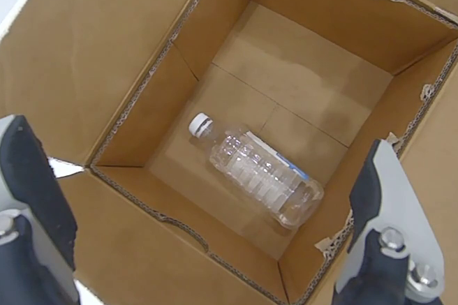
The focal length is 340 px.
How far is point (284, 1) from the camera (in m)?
0.429
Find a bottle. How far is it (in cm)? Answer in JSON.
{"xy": [281, 186], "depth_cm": 39.8}
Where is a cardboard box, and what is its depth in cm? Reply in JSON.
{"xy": [311, 19], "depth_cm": 43.4}
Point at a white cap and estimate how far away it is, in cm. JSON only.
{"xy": [197, 124], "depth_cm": 42.6}
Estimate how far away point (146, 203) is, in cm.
32.1
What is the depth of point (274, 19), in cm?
47.0
